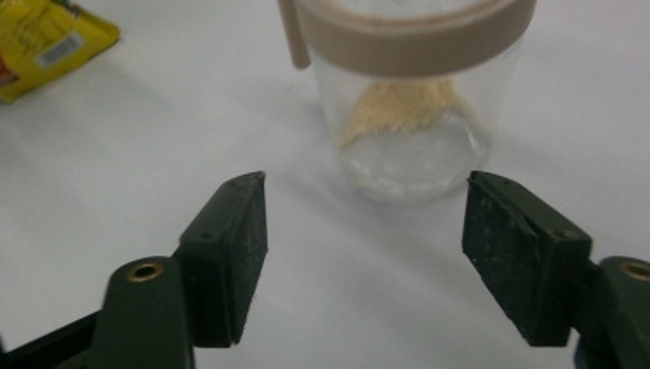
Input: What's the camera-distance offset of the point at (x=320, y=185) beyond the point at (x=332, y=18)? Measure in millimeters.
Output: 81 mm.
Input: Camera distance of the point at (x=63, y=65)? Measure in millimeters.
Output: 281 mm.
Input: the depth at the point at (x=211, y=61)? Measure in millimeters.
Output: 265 mm.
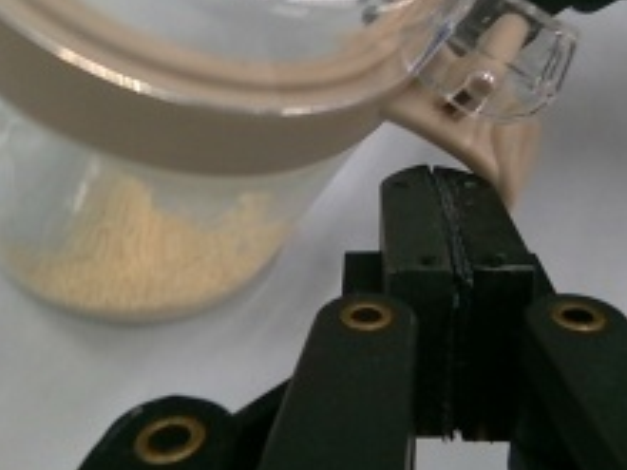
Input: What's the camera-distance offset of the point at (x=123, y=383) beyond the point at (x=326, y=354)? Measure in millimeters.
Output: 82 mm.
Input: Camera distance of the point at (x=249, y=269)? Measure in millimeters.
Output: 159 mm.
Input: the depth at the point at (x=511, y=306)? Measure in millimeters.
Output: 81 mm.
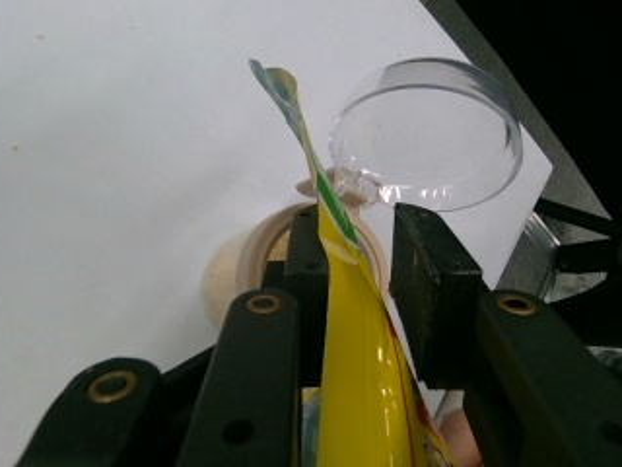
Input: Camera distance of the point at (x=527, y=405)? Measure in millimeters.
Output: 57 mm.
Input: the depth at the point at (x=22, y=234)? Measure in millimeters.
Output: 234 mm.
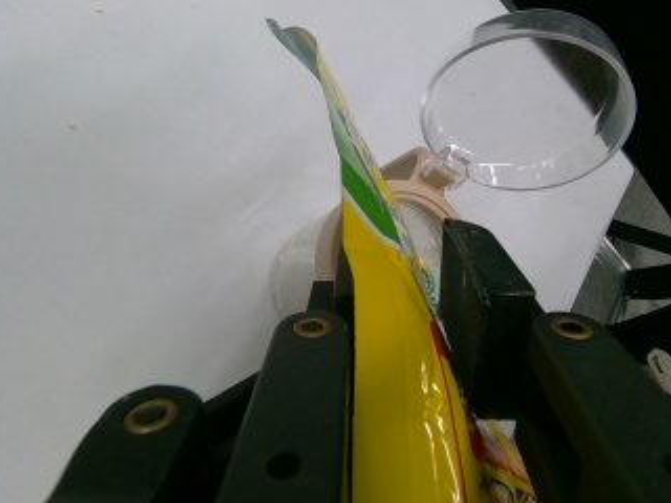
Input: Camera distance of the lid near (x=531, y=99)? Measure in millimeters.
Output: 181 mm.
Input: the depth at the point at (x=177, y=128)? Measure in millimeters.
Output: 267 mm.
